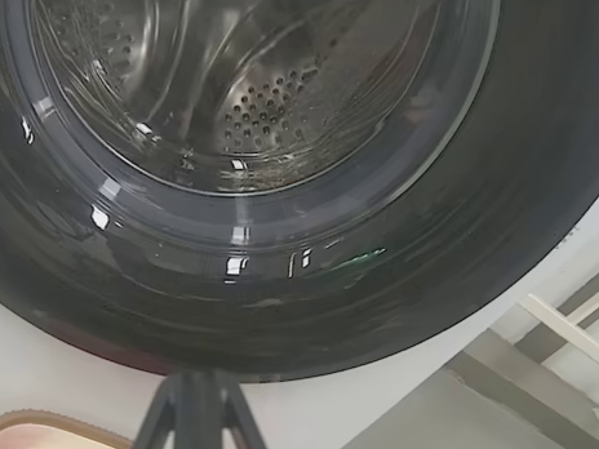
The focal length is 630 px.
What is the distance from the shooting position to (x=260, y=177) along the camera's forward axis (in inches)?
19.17

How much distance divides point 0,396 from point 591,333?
152.1cm

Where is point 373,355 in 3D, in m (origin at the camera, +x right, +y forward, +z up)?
(0.055, 0.475, -0.099)

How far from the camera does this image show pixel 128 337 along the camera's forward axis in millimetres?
466

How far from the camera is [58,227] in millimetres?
445

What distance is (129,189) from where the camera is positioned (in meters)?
0.466

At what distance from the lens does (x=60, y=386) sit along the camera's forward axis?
0.522 m

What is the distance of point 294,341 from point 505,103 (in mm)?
212

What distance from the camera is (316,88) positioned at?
1.523ft

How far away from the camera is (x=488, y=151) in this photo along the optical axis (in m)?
0.448

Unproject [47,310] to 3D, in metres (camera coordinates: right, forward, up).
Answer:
(-0.188, 0.448, -0.063)

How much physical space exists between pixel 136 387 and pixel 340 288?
0.196m

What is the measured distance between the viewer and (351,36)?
44.9cm

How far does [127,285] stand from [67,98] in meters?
0.140

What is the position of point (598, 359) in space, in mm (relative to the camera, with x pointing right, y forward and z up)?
(743, 1659, -344)

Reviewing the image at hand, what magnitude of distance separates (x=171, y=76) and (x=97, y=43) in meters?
0.055

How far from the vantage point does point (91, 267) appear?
0.457m

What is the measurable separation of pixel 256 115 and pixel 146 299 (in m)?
0.158
